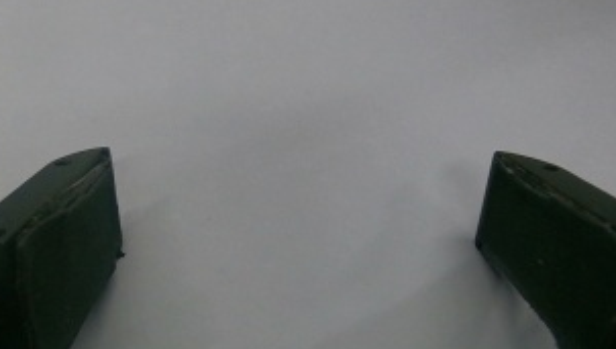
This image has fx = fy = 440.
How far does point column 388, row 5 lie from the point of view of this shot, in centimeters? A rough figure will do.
Roughly 16 cm from the viewpoint.
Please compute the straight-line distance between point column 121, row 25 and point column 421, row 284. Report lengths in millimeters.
About 123 mm apart.
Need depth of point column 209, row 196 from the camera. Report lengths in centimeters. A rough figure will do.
Estimated at 11 cm.
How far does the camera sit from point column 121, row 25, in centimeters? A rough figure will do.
14 cm or so.
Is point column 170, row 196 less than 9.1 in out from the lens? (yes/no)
Yes.
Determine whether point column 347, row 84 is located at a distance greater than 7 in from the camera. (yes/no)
No.
